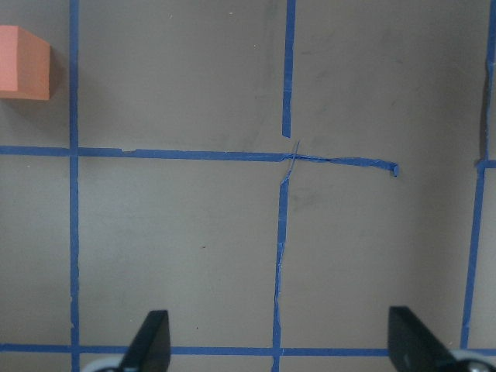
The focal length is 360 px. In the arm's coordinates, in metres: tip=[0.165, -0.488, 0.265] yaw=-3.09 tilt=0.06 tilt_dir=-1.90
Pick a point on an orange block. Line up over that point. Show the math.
Orange block: pixel (25, 53)
Spot straight below the gripper: (255, 225)
Error right in the picture ~ -0.233 m
Error up in the picture ~ 0.189 m
Picture right, in the arm's axes = (cos(yaw), sin(yaw)) = (cos(-3.09), sin(-3.09)) = (-0.999, -0.052)
Picture up, in the arm's axes = (-sin(yaw), cos(yaw)) = (0.052, -0.999)
Move = error right * picture right + error up * picture up = -0.233 * (-0.999, -0.052) + 0.189 * (0.052, -0.999) = (0.243, -0.177) m
New position = tip + move = (0.165, -0.488) + (0.243, -0.177) = (0.408, -0.665) m
Distance to move = sqrt(0.243**2 + (-0.177)**2) = 0.301 m
Already lined up (within 0.02 m)? 0.301 >= 0.02, so no
